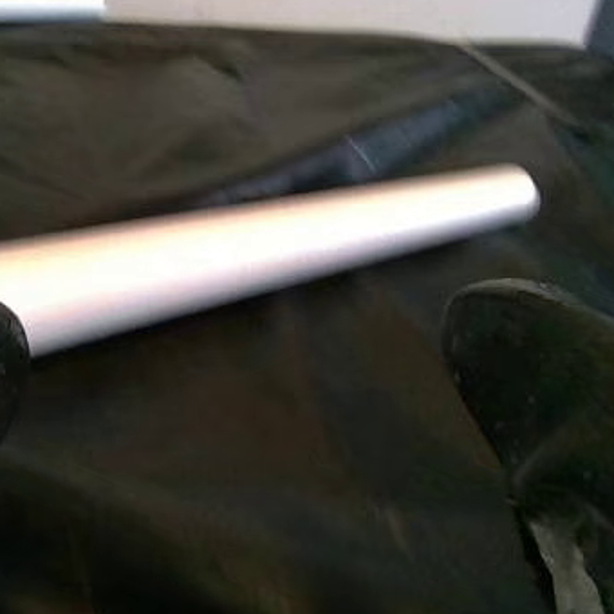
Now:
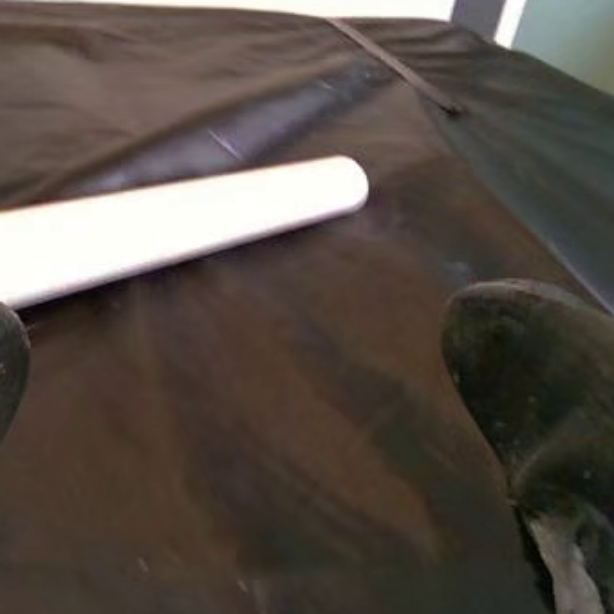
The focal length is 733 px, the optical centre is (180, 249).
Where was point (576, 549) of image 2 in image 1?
on the gripper
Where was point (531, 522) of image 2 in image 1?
on the gripper
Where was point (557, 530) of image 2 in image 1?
on the gripper
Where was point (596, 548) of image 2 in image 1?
on the gripper
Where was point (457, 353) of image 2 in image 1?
on the gripper
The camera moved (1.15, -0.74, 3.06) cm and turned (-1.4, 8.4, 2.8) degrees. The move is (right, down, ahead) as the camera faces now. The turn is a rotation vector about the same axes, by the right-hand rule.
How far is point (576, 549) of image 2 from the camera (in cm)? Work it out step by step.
Same point in image 1: it moves with the camera, so can't triangulate
Estimated depth ≈ 7.2 cm
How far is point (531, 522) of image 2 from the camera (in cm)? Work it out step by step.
Same point in image 1: it moves with the camera, so can't triangulate
Estimated depth ≈ 7.8 cm
